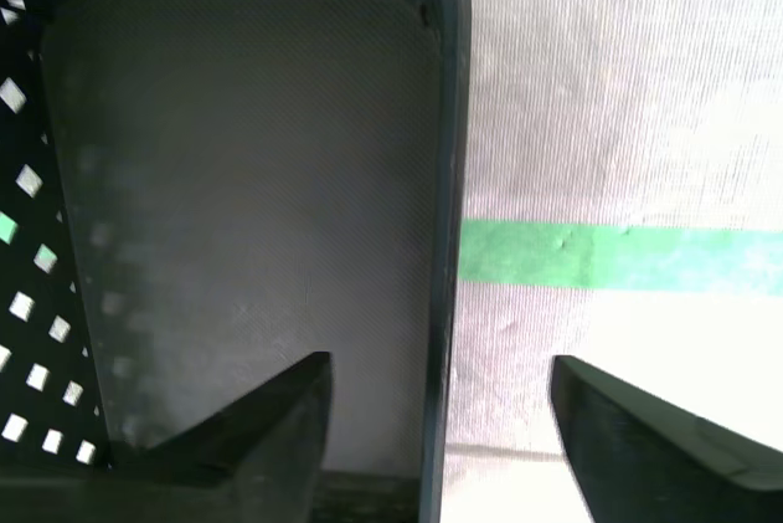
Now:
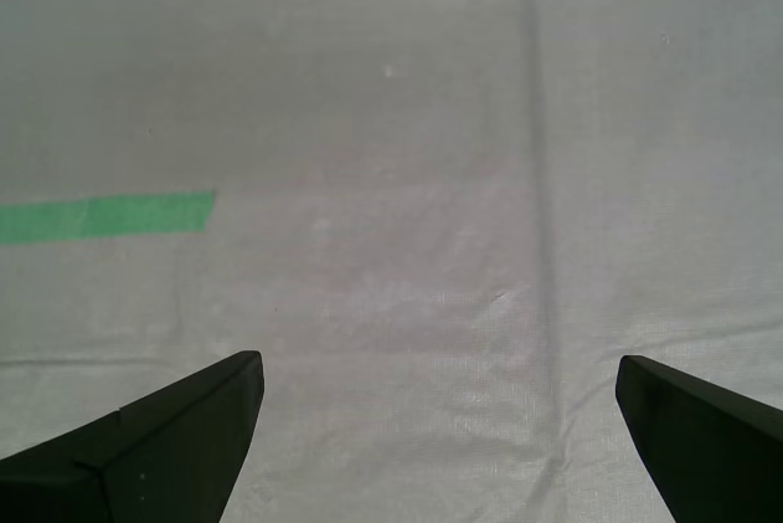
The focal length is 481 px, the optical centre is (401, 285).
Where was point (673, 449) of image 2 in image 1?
on the gripper
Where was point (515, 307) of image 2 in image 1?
out of view
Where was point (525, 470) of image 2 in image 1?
out of view
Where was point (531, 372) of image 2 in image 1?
out of view
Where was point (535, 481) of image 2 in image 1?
out of view
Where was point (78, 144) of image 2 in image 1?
out of view
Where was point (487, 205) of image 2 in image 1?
out of view
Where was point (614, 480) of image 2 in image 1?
out of view
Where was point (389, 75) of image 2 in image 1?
out of view
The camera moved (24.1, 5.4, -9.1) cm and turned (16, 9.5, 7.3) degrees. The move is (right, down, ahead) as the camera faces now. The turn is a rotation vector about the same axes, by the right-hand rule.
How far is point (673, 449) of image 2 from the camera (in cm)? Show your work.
In image 1: it moves with the camera, so can't triangulate
Depth by eye ≈ 8.8 cm
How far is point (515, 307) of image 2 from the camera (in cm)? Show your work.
In image 1: out of view, so can't triangulate
Depth by eye ≈ 24.4 cm
